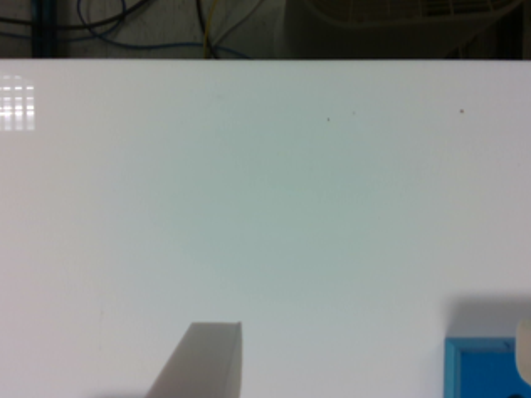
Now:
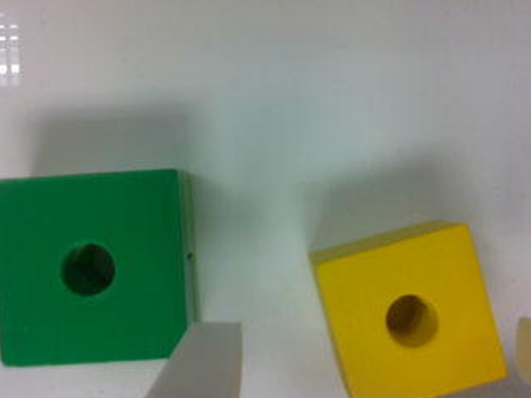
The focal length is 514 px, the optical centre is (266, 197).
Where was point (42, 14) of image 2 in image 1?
[100, 344]
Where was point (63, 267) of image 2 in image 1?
out of view
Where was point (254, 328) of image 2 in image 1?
out of view
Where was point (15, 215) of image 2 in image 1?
out of view
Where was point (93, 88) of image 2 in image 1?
[127, 385]
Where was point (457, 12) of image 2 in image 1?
[330, 350]
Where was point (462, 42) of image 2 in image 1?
[332, 366]
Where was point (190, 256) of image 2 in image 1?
out of view
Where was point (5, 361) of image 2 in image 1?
out of view
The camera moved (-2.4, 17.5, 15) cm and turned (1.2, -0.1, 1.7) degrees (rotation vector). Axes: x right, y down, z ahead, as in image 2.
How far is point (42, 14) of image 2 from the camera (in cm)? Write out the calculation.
Same point in image 1: (100, 344)
Lens distortion: small
Corrected for the turn = (100, 344) rotated by (-1.2, 0.1, -1.7) degrees = (105, 361)
Disparity in y = 361 − 14 = 347 px
Pixels from centre = 361 − 197 = 164 px
Depth = (focal length × move down − pixels from centre × move ahead) ÷ disparity = (514 × 17.5 − 164 × 15) ÷ 347 = (8995 − 2460) ÷ 347 = 6535 ÷ 347 = 18.8 cm
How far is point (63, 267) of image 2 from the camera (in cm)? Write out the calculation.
Same point in image 1: out of view, so can't triangulate
Estimated depth ≈ 16.6 cm
